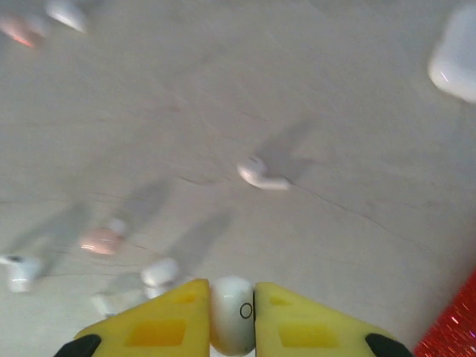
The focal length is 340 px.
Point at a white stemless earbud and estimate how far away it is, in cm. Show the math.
Pixel: (232, 292)
Edges: (232, 276), (232, 355)
Size in the image = 355 − 276 = 79 px
Physical size ≈ 2.0 cm
Depth = focal length × physical size / size in the image = 340 × 2.0 / 79 = 8.6 cm
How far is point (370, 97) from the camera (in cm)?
21.7
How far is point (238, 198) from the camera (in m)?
0.21
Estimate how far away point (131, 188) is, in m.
0.22
